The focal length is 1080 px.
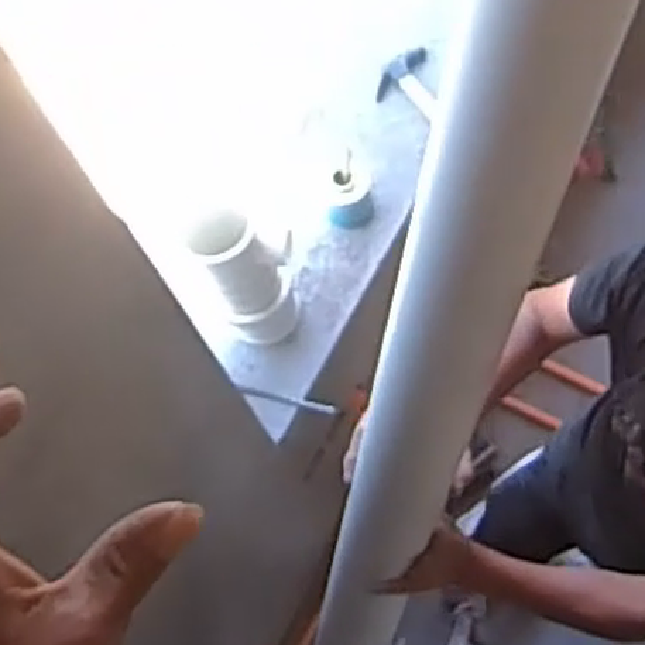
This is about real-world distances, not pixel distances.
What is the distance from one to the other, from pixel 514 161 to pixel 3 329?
401 mm

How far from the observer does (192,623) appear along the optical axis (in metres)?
1.878

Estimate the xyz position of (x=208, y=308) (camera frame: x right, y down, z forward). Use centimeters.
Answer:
(-19.3, -2.2, 188.2)

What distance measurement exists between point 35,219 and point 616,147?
7.272 feet

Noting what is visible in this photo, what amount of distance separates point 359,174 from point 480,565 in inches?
29.03

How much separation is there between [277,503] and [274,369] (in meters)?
0.254

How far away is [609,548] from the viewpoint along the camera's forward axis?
1512mm

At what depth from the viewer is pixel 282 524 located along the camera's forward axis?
1.921 meters

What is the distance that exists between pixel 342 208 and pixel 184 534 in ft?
4.920

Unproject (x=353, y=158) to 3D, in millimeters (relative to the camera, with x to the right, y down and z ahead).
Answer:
(53, -267, 1796)

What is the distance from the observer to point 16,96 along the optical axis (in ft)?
2.631

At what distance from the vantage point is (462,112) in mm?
738

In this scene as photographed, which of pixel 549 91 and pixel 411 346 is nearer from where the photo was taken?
pixel 549 91

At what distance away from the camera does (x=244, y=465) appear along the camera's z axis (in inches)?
68.61

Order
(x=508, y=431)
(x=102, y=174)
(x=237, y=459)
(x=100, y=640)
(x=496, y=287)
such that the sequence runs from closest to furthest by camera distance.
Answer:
(x=100, y=640) < (x=496, y=287) < (x=237, y=459) < (x=508, y=431) < (x=102, y=174)

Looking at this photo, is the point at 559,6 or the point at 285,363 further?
the point at 285,363

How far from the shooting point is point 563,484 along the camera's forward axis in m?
1.602

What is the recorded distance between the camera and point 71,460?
0.926 metres

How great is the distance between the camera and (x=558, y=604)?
4.257 feet

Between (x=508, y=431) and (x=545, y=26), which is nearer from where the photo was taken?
(x=545, y=26)

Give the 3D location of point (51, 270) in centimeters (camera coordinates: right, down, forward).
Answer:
(-20.9, -3.9, 87.5)

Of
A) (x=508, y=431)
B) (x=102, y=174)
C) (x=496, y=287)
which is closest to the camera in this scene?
(x=496, y=287)

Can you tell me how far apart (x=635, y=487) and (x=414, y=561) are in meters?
0.313
